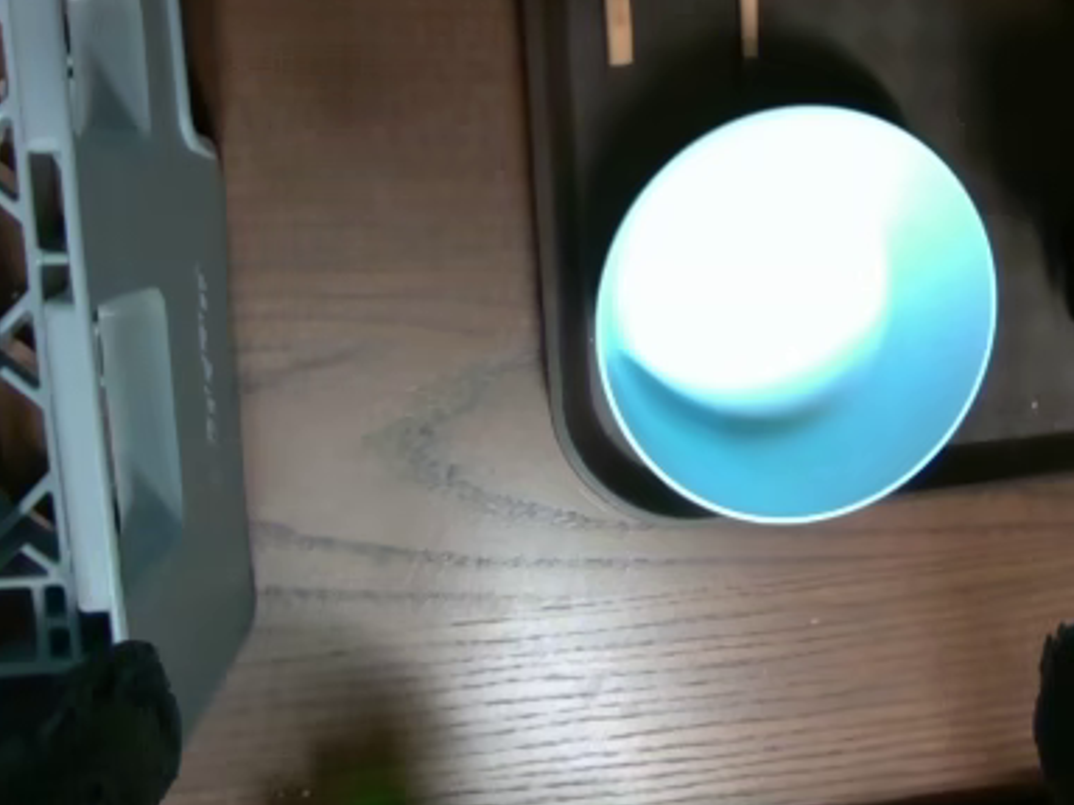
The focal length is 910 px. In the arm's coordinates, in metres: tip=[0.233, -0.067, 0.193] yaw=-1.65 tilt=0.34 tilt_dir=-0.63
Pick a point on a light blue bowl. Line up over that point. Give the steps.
Light blue bowl: pixel (781, 431)
Spot straight below the gripper: (470, 363)
Offset right in the picture ~ 0.101 m
Offset up in the picture ~ -0.022 m
Picture right, in the arm's axes = (cos(yaw), sin(yaw)) = (cos(-1.65), sin(-1.65)) = (-0.079, -0.997)
Picture up, in the arm's axes = (-sin(yaw), cos(yaw)) = (0.997, -0.079)
Move = offset right * picture right + offset up * picture up = 0.101 * (-0.079, -0.997) + (-0.022) * (0.997, -0.079) = (-0.030, -0.099) m
Target = tip + move = (0.233, -0.067) + (-0.030, -0.099) = (0.203, -0.166) m
Length of the move = sqrt((-0.030)**2 + (-0.099)**2) = 0.103 m
Lined up to begin with (within 0.02 m)? 0.103 >= 0.02, so no
